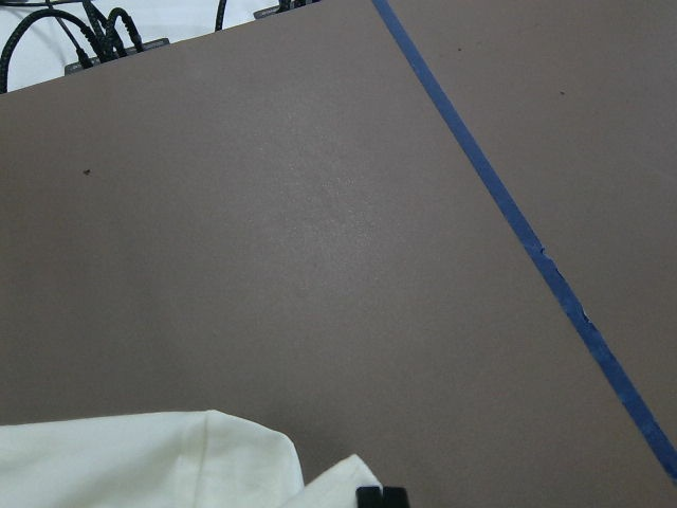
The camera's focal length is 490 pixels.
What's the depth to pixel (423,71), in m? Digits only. 0.320
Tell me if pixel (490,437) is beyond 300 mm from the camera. No.
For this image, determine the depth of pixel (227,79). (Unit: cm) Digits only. 31.3
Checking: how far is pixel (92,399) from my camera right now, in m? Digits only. 0.229
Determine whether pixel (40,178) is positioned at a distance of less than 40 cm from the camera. Yes.
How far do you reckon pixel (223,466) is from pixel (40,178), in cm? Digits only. 19.5
